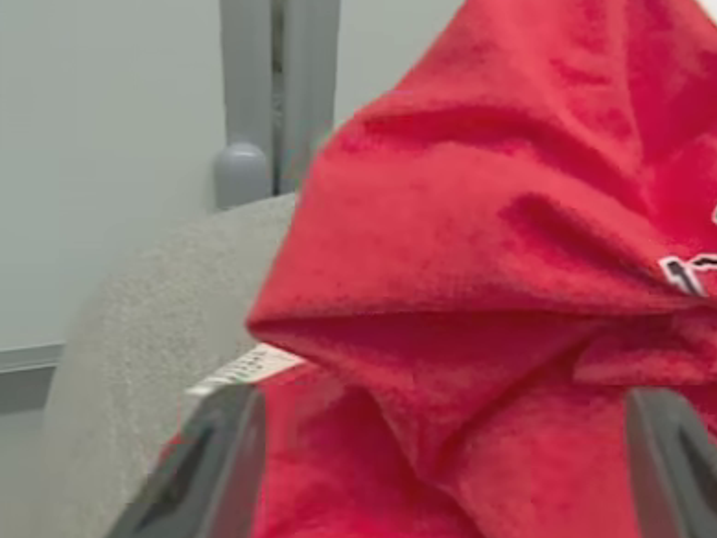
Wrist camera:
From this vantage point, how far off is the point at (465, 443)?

about 19.2 centimeters

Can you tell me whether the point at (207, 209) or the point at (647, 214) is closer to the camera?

the point at (647, 214)

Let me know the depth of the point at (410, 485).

about 20.5 centimeters

